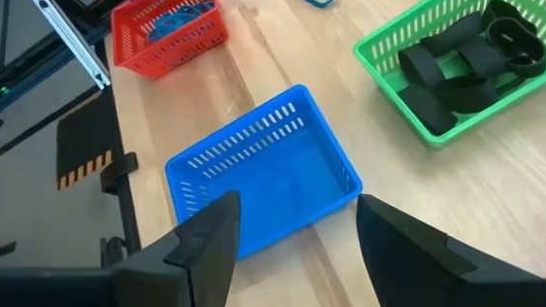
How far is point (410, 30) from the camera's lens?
277 mm

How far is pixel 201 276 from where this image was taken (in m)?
0.064

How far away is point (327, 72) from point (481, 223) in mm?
200

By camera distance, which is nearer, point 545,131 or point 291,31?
point 545,131

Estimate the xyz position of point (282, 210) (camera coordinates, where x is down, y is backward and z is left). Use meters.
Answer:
(0.054, -0.300, -0.009)

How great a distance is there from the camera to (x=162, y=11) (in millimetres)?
448

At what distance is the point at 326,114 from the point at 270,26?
0.150 metres

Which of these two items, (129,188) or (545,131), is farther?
(129,188)

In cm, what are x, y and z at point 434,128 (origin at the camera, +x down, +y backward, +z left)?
(-2.1, -25.9, -13.4)

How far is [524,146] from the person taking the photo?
0.250m

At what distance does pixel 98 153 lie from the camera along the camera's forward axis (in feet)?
5.240

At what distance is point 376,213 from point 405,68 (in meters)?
0.241

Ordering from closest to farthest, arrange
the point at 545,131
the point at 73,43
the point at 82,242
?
the point at 545,131 → the point at 73,43 → the point at 82,242

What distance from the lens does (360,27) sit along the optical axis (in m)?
0.344

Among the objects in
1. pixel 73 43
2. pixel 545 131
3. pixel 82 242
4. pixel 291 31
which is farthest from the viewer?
pixel 82 242

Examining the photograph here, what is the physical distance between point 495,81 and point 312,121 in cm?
15.2

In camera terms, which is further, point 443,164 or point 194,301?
point 443,164

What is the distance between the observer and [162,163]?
37.5 centimetres

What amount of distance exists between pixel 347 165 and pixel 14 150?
2316mm

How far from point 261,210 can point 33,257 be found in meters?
1.709

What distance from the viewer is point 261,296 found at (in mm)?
280

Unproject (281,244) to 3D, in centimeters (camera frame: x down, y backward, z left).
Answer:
(8.4, -29.1, -0.8)

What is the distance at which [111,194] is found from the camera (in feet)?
1.273
